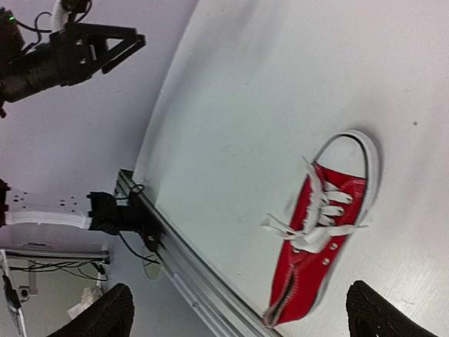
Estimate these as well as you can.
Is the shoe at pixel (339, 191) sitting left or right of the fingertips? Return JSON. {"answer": "right"}
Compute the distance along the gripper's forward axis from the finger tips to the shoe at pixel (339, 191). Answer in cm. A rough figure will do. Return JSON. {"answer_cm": 18}
